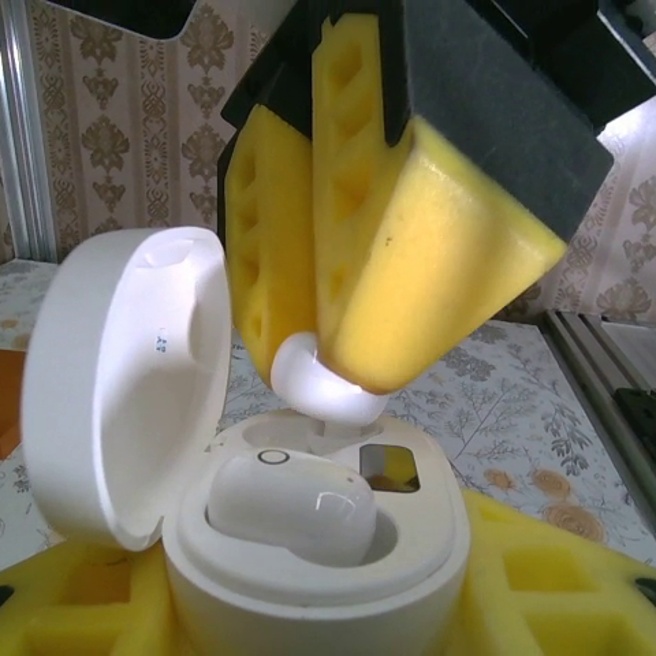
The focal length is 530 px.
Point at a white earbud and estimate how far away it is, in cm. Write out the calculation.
Position in the image: (305, 504)
Endpoints: (215, 477), (373, 527)
Apparent size = sqrt((373 - 215)^2 + (527 - 477)^2) = 166 px
Actual size ≈ 2.0 cm
Depth = focal length * actual size / apparent size = 530 * 2.0 / 166 = 6.4 cm
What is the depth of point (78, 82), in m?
0.687
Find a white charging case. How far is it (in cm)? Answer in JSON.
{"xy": [130, 349], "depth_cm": 7.0}
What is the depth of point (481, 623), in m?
0.055
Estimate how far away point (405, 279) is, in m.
0.077
